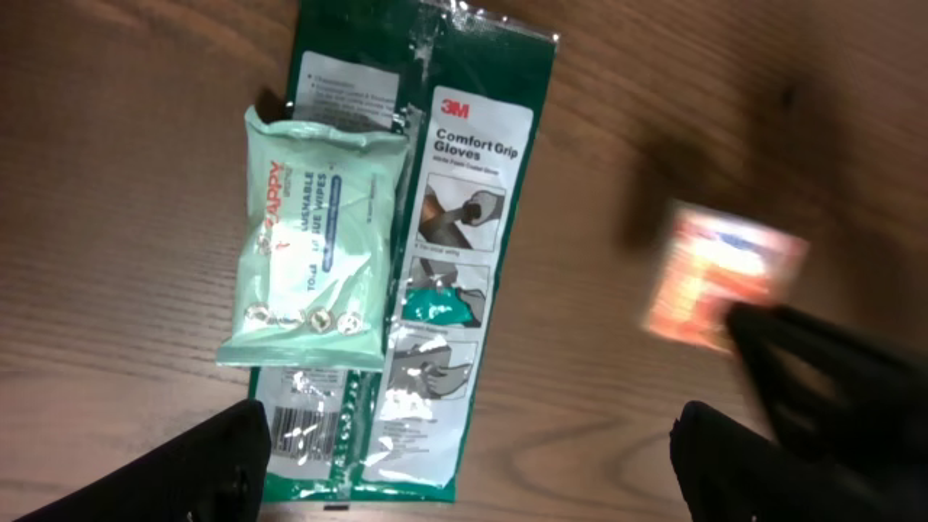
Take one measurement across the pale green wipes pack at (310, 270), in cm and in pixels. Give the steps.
True size ≈ 12.4 cm
Edge pixels: (300, 364), (327, 126)
Size in the image = sqrt((327 - 300)^2 + (364 - 126)^2) = 240 px
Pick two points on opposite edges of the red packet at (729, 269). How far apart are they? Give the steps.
True size ≈ 7.2 cm
Edge pixels: (708, 347), (744, 219)
Size in the image = sqrt((744 - 708)^2 + (347 - 219)^2) = 133 px
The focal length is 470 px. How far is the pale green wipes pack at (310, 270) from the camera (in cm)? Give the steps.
Depth = focal length * true size / size in the image = 470 * 12.4 / 240 = 24.3 cm
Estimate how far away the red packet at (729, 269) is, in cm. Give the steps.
Depth = focal length * true size / size in the image = 470 * 7.2 / 133 = 25.4 cm
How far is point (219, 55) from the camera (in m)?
0.23
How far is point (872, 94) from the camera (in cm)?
35.7
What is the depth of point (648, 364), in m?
0.35
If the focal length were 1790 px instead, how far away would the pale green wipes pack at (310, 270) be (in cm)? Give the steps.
Depth = focal length * true size / size in the image = 1790 * 12.4 / 240 = 92.5 cm
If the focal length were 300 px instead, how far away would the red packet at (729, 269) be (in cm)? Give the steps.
Depth = focal length * true size / size in the image = 300 * 7.2 / 133 = 16.2 cm
